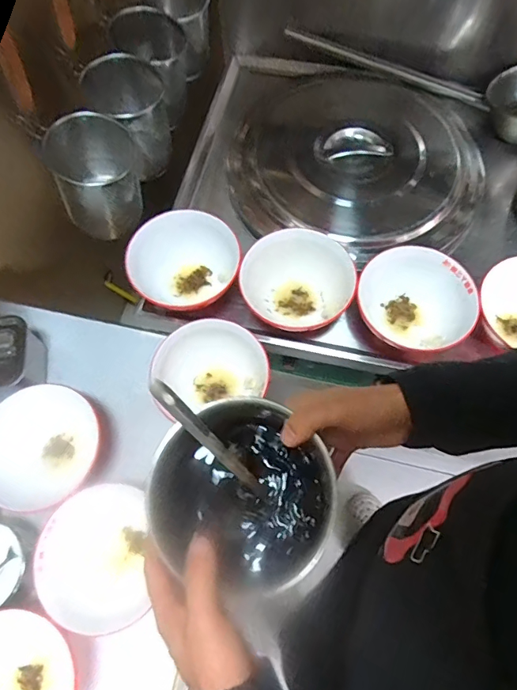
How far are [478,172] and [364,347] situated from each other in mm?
390

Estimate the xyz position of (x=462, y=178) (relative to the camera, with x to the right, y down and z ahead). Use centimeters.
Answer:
(37.9, -30.9, 82.1)

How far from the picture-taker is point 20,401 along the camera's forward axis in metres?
0.67

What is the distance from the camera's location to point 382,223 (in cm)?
73.5

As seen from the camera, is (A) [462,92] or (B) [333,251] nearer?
(B) [333,251]

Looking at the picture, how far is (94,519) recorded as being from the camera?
63.4cm

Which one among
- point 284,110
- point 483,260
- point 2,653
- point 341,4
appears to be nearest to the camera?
point 2,653

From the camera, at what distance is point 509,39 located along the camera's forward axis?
740 mm

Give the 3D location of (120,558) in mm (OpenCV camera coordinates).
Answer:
(-190, 294, 631)

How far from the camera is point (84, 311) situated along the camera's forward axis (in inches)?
40.57

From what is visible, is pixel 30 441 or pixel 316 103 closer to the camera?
pixel 30 441

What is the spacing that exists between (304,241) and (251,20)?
0.55 metres

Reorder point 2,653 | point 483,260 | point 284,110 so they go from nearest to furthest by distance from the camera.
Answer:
point 2,653 < point 483,260 < point 284,110

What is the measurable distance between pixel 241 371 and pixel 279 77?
0.62 metres

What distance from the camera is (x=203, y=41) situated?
2.749 ft

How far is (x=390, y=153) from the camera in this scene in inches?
30.72

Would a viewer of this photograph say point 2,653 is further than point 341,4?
No

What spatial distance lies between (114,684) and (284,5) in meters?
1.19

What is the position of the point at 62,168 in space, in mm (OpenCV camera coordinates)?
(-315, -286, 726)

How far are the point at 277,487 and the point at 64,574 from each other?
13.29 inches

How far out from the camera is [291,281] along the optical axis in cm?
72.8

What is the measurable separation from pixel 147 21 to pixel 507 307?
30.05 inches

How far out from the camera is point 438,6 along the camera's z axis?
0.80 meters
